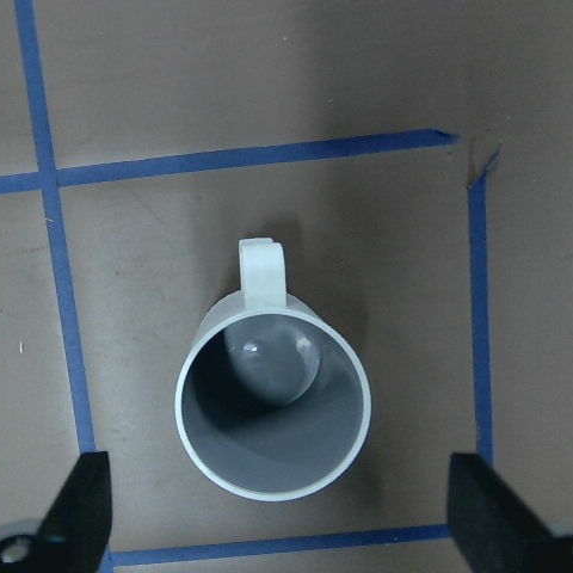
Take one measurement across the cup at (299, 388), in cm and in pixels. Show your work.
Real span: about 8.0 cm
Opposite edges: (194, 338), (368, 421)
Span in pixels = sqrt((368 - 194)^2 + (421 - 338)^2) = 193 px
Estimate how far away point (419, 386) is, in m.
0.331
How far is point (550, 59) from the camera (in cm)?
29.9
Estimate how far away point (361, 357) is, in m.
0.329
